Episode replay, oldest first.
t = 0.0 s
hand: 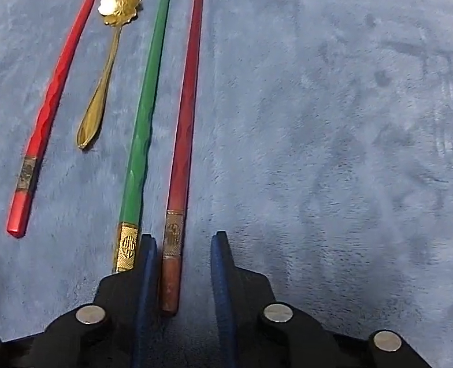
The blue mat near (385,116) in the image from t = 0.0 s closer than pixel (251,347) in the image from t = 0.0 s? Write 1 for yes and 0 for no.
0
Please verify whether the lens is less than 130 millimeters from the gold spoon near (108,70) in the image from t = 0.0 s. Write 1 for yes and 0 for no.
0
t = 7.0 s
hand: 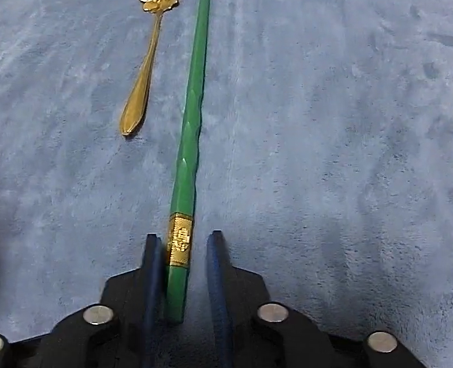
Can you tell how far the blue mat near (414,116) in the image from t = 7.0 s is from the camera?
141 millimeters.
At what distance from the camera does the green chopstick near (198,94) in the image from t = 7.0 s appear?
160 millimeters.
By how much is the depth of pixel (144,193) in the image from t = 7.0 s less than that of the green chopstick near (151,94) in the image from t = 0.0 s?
28 millimeters.
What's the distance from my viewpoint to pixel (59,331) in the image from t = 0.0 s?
68 millimeters.
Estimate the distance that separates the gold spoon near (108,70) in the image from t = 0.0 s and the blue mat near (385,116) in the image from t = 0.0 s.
146 millimeters.
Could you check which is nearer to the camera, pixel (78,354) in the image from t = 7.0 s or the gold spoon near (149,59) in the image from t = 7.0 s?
Pixel (78,354) in the image from t = 7.0 s.
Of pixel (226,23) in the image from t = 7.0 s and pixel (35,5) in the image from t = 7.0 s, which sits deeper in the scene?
Pixel (35,5) in the image from t = 7.0 s.
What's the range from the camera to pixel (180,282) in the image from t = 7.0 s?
121 millimeters.
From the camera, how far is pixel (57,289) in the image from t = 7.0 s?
126 millimeters.
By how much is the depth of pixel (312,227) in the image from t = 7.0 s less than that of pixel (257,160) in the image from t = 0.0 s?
23 millimeters.
